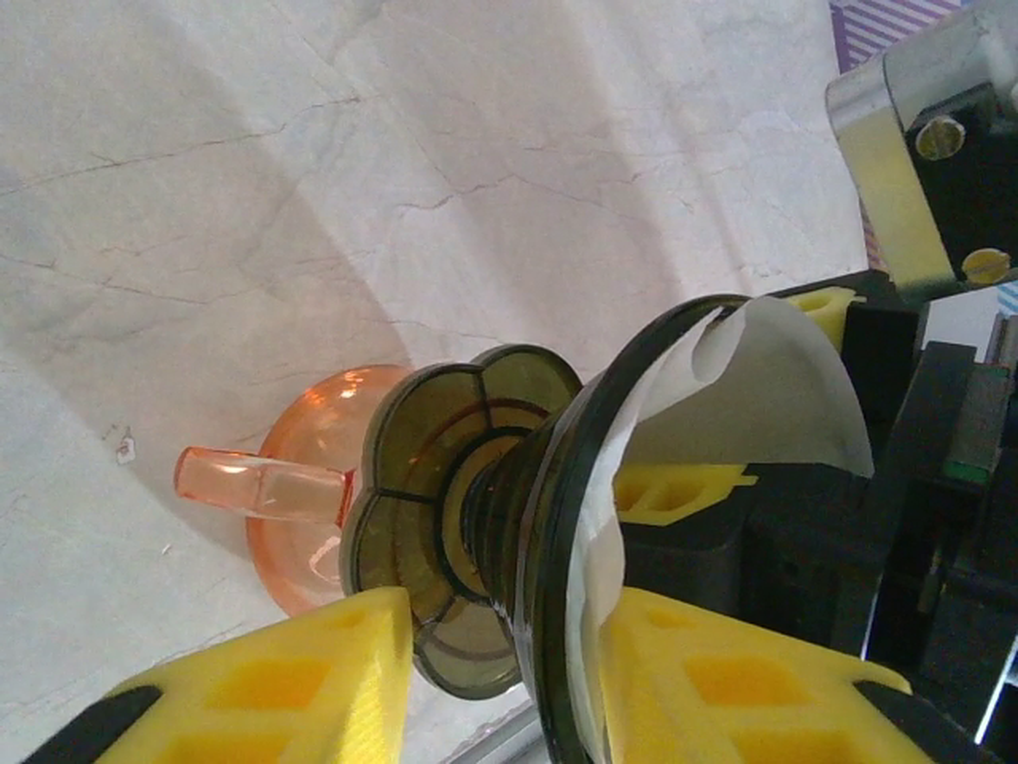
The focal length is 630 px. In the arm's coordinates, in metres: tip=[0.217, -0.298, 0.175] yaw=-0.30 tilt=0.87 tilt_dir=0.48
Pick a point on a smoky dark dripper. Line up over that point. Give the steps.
Smoky dark dripper: at (438, 479)
Where the gripper would land: (504, 620)
Gap right in the image ≈ 0.031 m, ignoring height (the point only appears left of the landing spot because of the viewpoint)
Gap up in the image ≈ 0.018 m
Image right, in the arm's axes = (cos(yaw), sin(yaw)) = (cos(-0.30), sin(-0.30)) = (0.955, -0.296)
Image up, in the arm's axes = (-sin(yaw), cos(yaw)) = (0.296, 0.955)
Move = gap right · image right + gap up · image up = 0.031 · (0.955, -0.296) + 0.018 · (0.296, 0.955) = (0.035, 0.008) m
Goal = tip + move = (0.217, -0.298) + (0.035, 0.008) = (0.252, -0.290) m
Distance to move = √(0.035² + 0.008²) = 0.036 m
Lined up before the move (within 0.02 m)? 0.036 ≥ 0.02, so no
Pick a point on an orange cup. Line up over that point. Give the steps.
Orange cup: at (295, 534)
Where the gripper would land: (504, 620)
Gap right in the image ≈ 0.027 m, ignoring height (the point only appears left of the landing spot because of the viewpoint)
Gap up in the image ≈ -0.003 m
Image right, in the arm's axes = (cos(yaw), sin(yaw)) = (cos(-0.30), sin(-0.30)) = (0.955, -0.296)
Image up, in the arm's axes = (-sin(yaw), cos(yaw)) = (0.296, 0.955)
Move = gap right · image right + gap up · image up = 0.027 · (0.955, -0.296) + (-0.003) · (0.296, 0.955) = (0.025, -0.011) m
Goal = tip + move = (0.217, -0.298) + (0.025, -0.011) = (0.242, -0.309) m
Distance to move = √(0.025² + (-0.011)²) = 0.027 m
Lined up before the move (within 0.02 m)? 0.027 ≥ 0.02, so no
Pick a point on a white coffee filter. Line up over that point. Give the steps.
White coffee filter: at (764, 390)
Where the gripper would land: (504, 620)
Gap right in the image ≈ 0.068 m
Gap up in the image ≈ 0.038 m
Image right, in the arm's axes = (cos(yaw), sin(yaw)) = (cos(-0.30), sin(-0.30)) = (0.955, -0.296)
Image up, in the arm's axes = (-sin(yaw), cos(yaw)) = (0.296, 0.955)
Move = gap right · image right + gap up · image up = 0.068 · (0.955, -0.296) + 0.038 · (0.296, 0.955) = (0.076, 0.016) m
Goal = tip + move = (0.217, -0.298) + (0.076, 0.016) = (0.293, -0.282) m
Distance to move = √(0.076² + 0.016²) = 0.078 m
Lined up before the move (within 0.02 m)? 0.078 ≥ 0.02, so no
